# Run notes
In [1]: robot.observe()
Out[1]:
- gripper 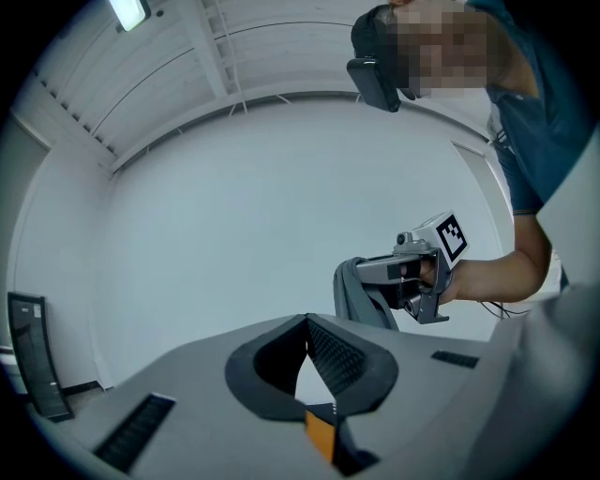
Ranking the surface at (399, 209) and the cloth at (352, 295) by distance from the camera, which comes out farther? The surface at (399, 209).
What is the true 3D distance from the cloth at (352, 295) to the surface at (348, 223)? 20.9 inches.
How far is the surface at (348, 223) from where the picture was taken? 25.8 inches.
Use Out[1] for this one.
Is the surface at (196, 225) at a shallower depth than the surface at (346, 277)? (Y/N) N.
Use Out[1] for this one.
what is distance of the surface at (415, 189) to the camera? 27.3 inches.
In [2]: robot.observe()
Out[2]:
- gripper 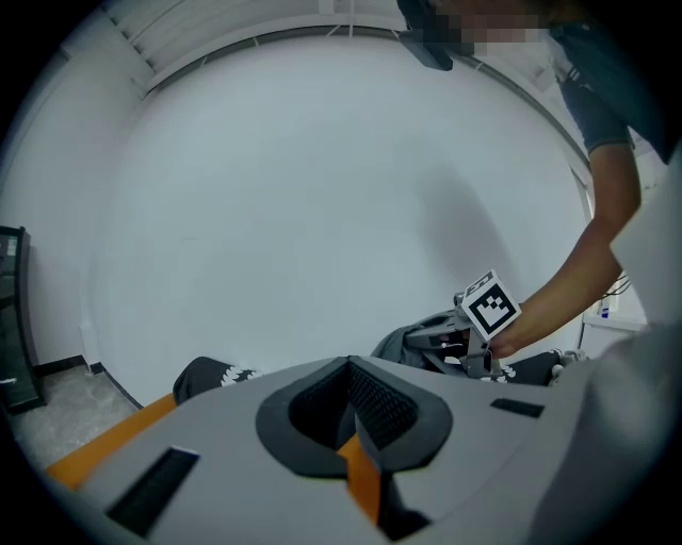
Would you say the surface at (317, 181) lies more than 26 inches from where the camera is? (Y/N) N.
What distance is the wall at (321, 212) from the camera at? 16.9 inches.
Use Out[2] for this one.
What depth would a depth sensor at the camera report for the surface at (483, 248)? 16.9 inches.
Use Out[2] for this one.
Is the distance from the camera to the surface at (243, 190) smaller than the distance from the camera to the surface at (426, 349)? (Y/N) N.
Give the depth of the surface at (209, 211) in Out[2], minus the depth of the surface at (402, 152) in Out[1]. -13.9 inches.
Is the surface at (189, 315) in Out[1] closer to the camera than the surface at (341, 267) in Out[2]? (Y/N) N.
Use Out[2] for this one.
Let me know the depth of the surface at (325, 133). 17.3 inches.
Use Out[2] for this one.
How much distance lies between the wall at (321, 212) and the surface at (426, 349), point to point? 16.1 inches.
